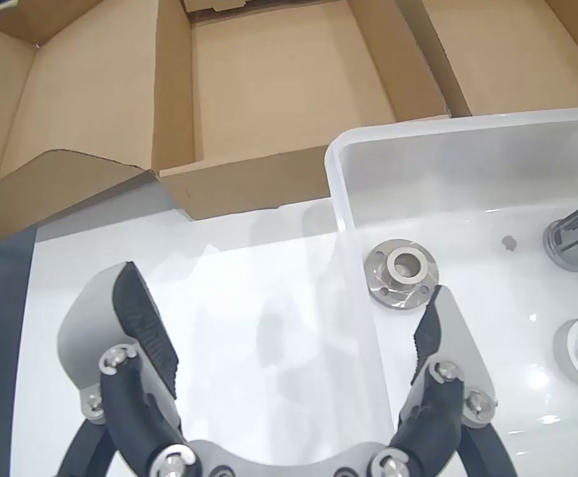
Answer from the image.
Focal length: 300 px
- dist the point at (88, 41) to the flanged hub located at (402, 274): 43 cm
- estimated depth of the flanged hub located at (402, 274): 23 cm
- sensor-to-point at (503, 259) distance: 24 cm
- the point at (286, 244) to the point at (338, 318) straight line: 8 cm
